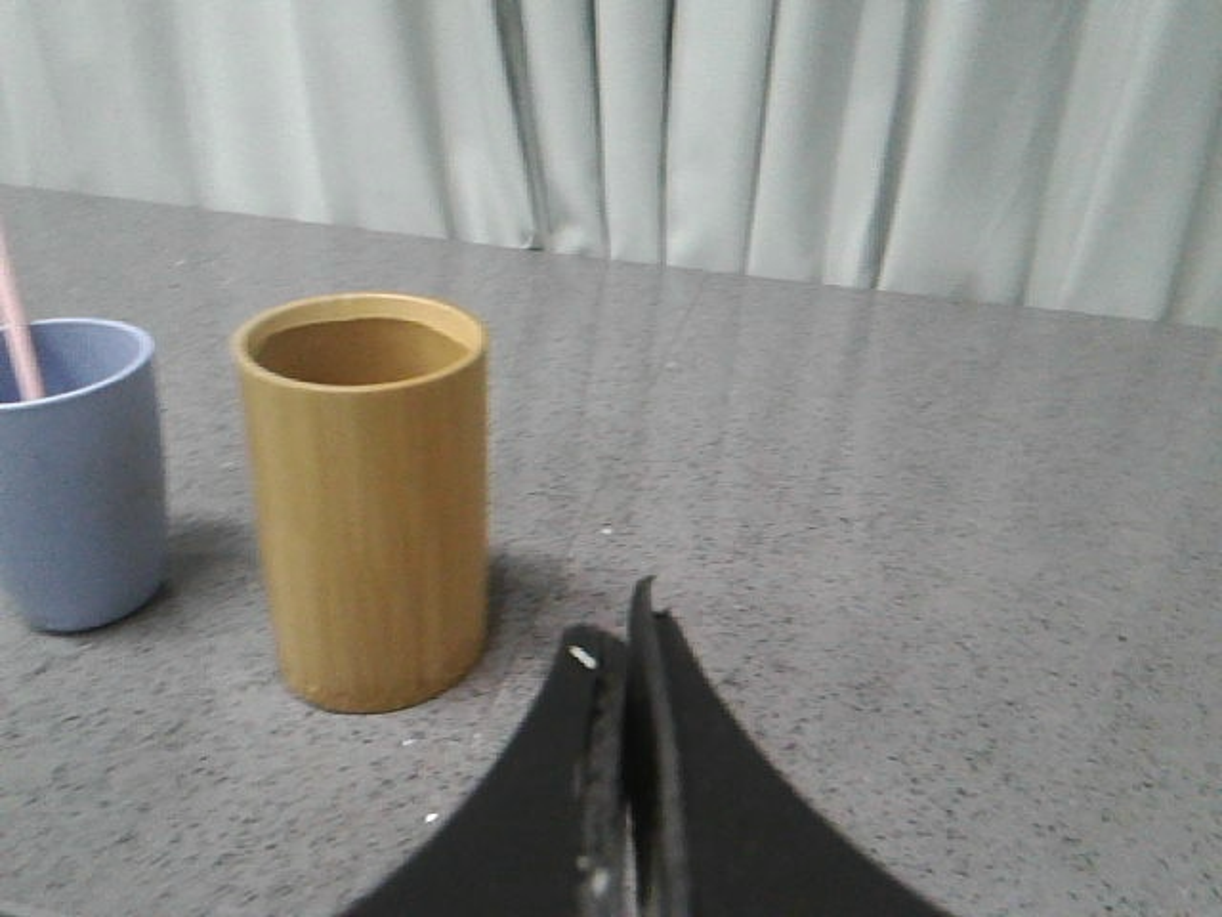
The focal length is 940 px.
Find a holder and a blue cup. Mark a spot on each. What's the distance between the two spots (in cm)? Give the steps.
Holder: at (365, 503), depth ~ 29.9 cm
Blue cup: at (71, 474), depth ~ 33.3 cm
Difference across the image ~ 11.1 cm
Depth difference = 33.3 - 29.9 = 3.4 cm
Distance = sqrt(difference across the image**2 + depth difference**2) = sqrt(11.1**2 + 3.4**2) = 11.6 cm
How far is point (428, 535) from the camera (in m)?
0.314
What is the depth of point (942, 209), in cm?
73.0
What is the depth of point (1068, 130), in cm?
69.9
